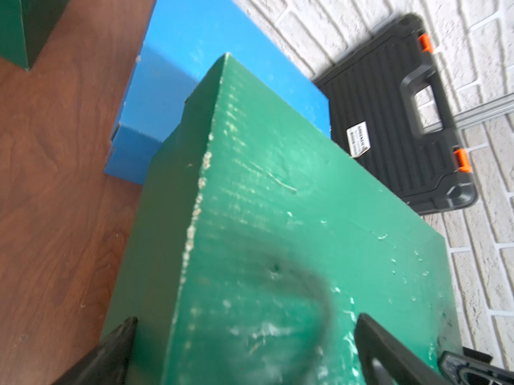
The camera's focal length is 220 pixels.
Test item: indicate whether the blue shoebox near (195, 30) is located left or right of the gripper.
left
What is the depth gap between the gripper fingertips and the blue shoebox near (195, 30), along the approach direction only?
248 mm
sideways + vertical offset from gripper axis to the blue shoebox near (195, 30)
left by 65 mm, up by 138 mm
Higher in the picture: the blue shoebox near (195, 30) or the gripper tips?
the blue shoebox near (195, 30)
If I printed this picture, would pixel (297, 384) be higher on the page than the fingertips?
no
